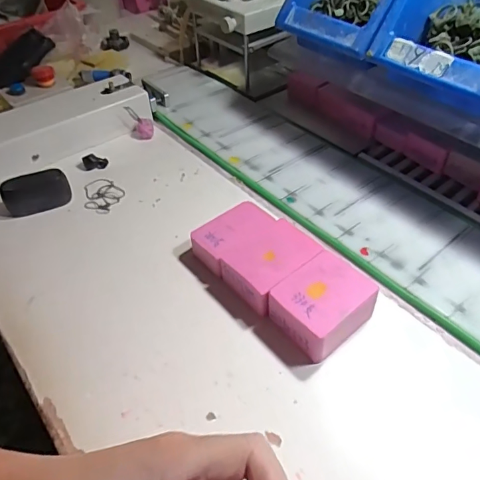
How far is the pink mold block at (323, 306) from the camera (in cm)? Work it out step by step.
Edge pixels: (290, 338), (359, 271)
Actual size: about 7.4 cm
Apparent size = sqrt((359 - 290)^2 + (338 - 271)^2) = 96 px
Focal length: about 440 px
Depth = focal length * actual size / apparent size = 440 * 7.4 / 96 = 33.9 cm
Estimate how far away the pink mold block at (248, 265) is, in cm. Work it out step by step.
Edge pixels: (191, 233), (267, 300)
Actual size: about 8.5 cm
Apparent size = sqrt((267 - 191)^2 + (300 - 233)^2) = 101 px
Depth = focal length * actual size / apparent size = 440 * 8.5 / 101 = 37.0 cm
